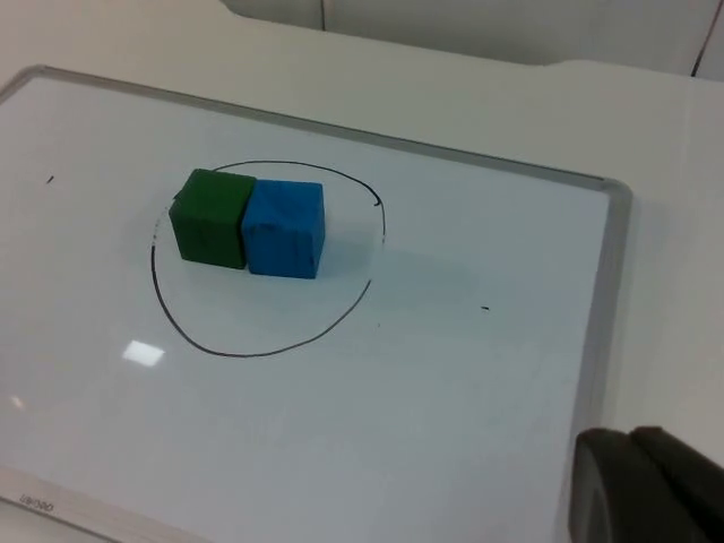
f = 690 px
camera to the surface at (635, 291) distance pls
About 19.4 inches.
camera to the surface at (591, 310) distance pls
About 18.8 inches.
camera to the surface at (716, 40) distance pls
About 26.1 inches.
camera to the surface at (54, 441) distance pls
About 16.3 inches.
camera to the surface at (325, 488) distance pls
About 15.4 inches.
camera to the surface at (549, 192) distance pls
About 22.0 inches.
